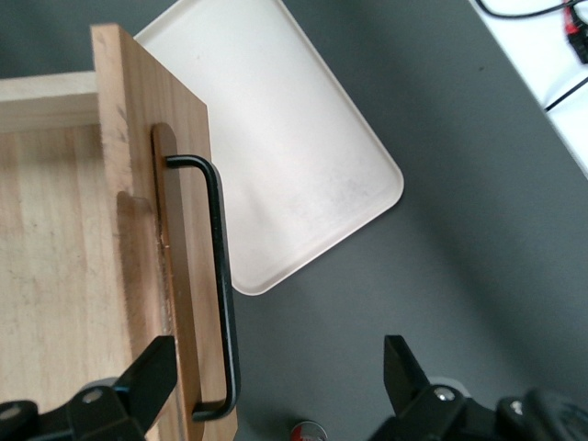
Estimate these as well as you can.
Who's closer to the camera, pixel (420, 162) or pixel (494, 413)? pixel (494, 413)
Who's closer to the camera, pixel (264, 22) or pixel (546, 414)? pixel (546, 414)
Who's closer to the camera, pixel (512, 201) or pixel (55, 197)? pixel (55, 197)
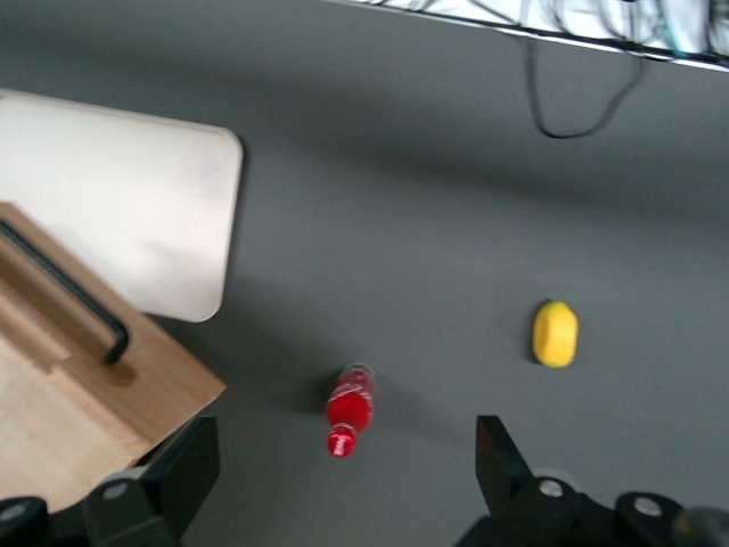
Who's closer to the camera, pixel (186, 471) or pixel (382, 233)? pixel (186, 471)
